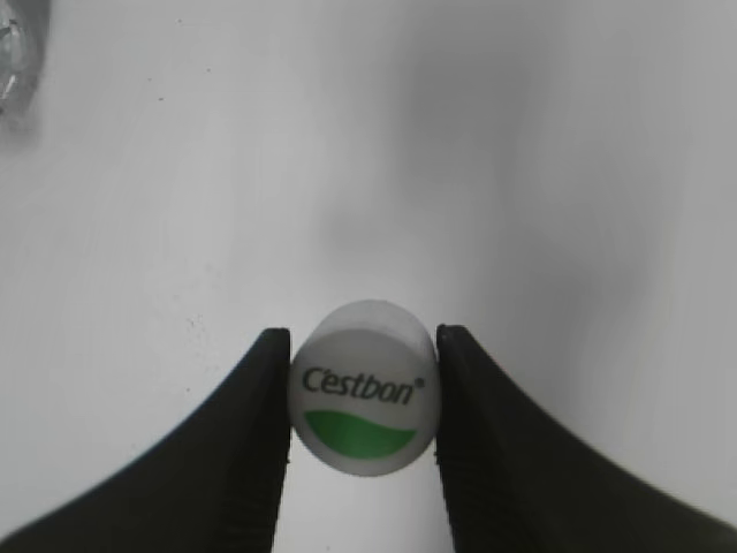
### The cap located at column 363, row 402 and the spot at column 138, row 108: how much farther off is the second one? Reply in plain English.
Looks like 3.6 in.

### What's the camera's distance to the spot at column 225, row 396? Reply in plain English.
I'd say 3.5 in.

### Where along the depth axis is the spot at column 129, row 426, counting from the camera? Reply in plain English.
8.9 in.

### How much distance separates the camera from the spot at column 347, row 522? Reply in plain English.
Around 9.1 in.

### Find which of the spot at column 227, row 267 and the spot at column 384, row 433 lies farther from the camera. Reply in plain English.
The spot at column 227, row 267 is more distant.

### In three-dimensional space, how far apart are the spot at column 129, row 426 and the spot at column 138, row 108? Reply in plain English.
Somewhere around 4.9 in.

### Please report the distance between the lens and the spot at column 456, row 336. Reply in plain English.
4.3 in from the camera.

